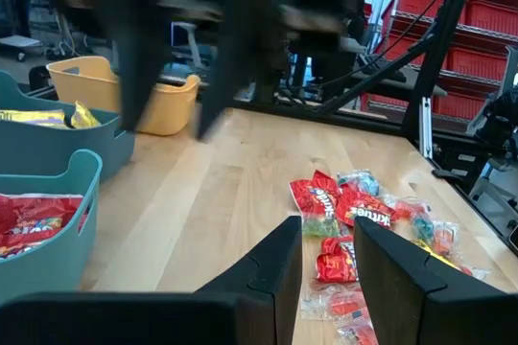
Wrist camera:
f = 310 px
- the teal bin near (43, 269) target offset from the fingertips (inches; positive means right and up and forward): [-7, -2, +2]
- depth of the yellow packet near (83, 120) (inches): 14
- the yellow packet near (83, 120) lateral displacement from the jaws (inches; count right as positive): -11
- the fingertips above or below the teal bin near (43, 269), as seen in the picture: above
